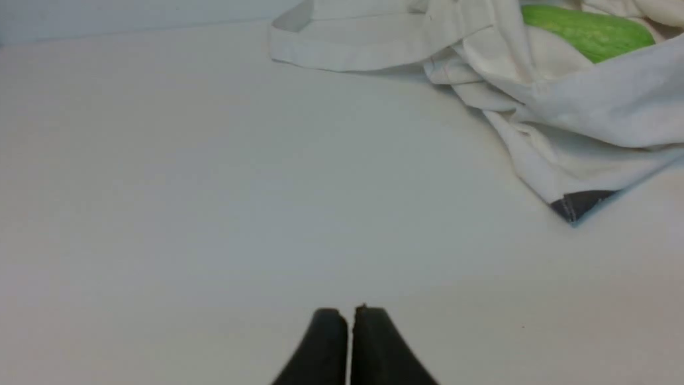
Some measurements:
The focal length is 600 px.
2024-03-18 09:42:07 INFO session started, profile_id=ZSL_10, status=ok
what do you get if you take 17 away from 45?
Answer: it's 28
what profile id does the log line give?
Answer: the profile id is ZSL_10.
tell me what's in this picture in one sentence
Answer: a crumpled white cloth bag with a strap lies on a white surface with a green object poking out at the top right, and dark gripper fingers show at the bottom.
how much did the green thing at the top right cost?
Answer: i can't tell its price from a photo.
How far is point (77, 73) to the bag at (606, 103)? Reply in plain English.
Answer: Measured in 3D, the distance from point (77, 73) to the bag at (606, 103) is 0.388 m.
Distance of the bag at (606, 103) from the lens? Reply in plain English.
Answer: The range from the camera to the bag at (606, 103) is 0.320 m.
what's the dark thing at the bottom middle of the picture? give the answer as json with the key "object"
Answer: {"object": "robot gripper"}
